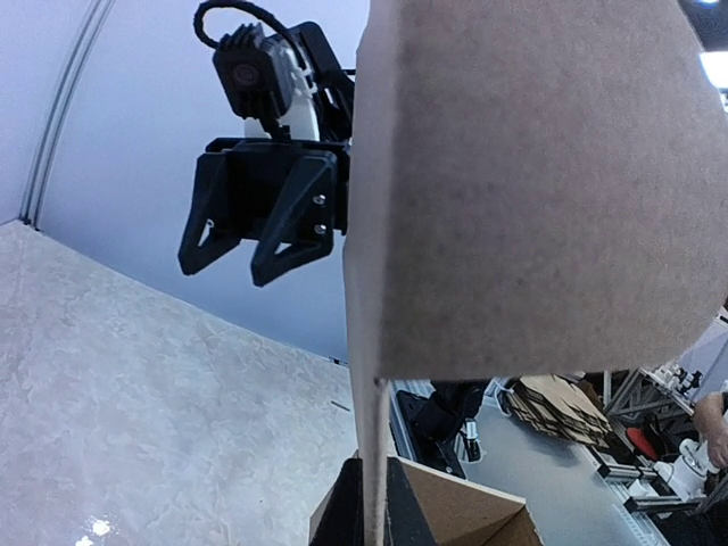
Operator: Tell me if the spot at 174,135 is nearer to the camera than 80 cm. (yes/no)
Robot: Yes.
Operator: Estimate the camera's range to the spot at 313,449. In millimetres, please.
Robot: Approximately 446 mm.
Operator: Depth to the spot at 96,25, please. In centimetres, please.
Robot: Approximately 47.7 cm.
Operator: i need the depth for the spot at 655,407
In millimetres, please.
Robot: Approximately 2539 mm.
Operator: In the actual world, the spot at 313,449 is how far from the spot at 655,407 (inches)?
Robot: Approximately 130.4 in.
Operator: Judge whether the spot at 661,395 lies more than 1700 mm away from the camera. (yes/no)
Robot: Yes.
